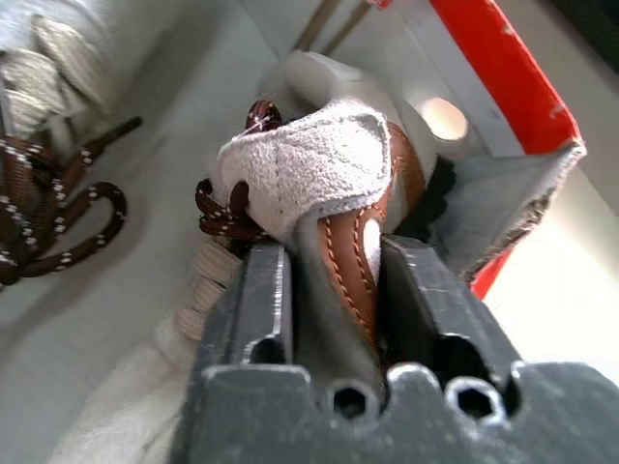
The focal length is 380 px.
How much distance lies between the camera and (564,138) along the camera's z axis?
10.0cm

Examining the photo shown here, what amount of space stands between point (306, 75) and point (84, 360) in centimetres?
10.5

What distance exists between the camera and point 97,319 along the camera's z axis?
0.11 metres

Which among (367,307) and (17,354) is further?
(17,354)

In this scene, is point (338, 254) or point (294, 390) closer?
point (294, 390)

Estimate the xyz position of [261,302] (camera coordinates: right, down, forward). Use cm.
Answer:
(-0.8, 1.3, 6.9)

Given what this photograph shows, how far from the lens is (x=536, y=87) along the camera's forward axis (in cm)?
10.0

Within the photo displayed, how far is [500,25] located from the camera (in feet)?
0.32

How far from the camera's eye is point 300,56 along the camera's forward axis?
0.11m

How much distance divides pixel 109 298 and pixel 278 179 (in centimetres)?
7.3

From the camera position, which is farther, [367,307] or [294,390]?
[367,307]

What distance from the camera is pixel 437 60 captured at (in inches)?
4.52

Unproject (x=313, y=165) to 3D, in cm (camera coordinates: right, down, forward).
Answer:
(0.2, -1.4, 7.9)

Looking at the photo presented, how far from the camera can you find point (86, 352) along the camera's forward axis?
11.2cm

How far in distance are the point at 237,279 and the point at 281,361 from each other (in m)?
0.02

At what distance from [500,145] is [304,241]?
7.1cm

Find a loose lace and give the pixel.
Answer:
(47,207)

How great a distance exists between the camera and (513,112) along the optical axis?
4.24 inches
